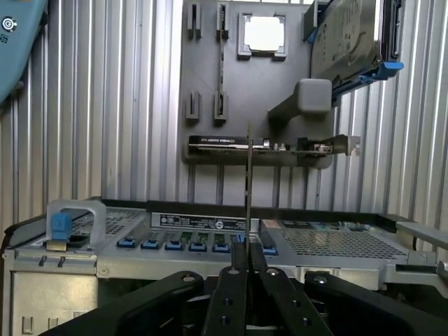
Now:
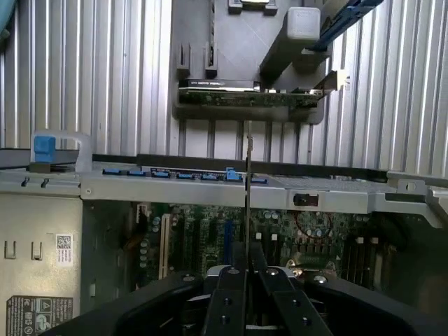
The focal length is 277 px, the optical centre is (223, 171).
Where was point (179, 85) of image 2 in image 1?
[189, 141]
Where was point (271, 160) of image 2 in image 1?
[280, 204]
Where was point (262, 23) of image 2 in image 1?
[271, 69]
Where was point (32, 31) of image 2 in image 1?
[44, 80]
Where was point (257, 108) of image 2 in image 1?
[266, 155]
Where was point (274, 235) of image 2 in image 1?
hidden
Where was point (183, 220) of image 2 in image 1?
hidden
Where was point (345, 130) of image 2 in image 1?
[353, 174]
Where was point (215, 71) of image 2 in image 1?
[224, 120]
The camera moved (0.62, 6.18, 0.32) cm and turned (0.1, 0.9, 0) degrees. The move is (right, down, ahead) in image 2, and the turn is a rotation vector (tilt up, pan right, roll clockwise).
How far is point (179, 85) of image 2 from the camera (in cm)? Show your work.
Same point in image 1: (189, 141)
Lens distortion: small
Without the rotation = (189, 141) rotated by (-0.1, -0.9, 0) degrees = (185, 141)
Shift in y = 141 - 85 = 56 px
Pixels from centre = 141 - 171 = -30 px
Depth = (focal length × move down - pixels from centre × move ahead) / shift = (277 × 6.18 - (-30) × 0.32) / 56 = (1711.86 - (-9.6)) / 56 = 1721.46 / 56 = 30.7 cm
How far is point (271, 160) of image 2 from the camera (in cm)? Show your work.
Same point in image 1: (280, 204)
Lens distortion: small
Without the rotation = (280, 204) rotated by (-0.1, -0.9, 0) degrees = (275, 204)
Shift in y = 204 - 160 = 44 px
Pixels from centre = 204 - 171 = 33 px
Depth = (focal length × move down - pixels from centre × move ahead) / shift = (277 × 6.18 - 33 × 0.32) / 44 = (1711.86 - 10.56) / 44 = 1701.3 / 44 = 38.7 cm
